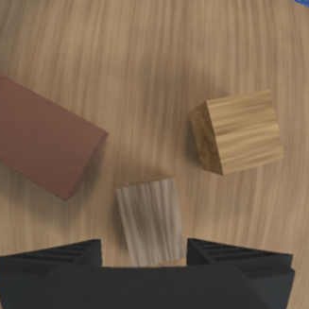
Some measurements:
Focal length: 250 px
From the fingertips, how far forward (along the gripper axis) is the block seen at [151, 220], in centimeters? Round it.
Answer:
about 1 cm
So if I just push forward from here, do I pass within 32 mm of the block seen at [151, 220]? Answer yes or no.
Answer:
yes
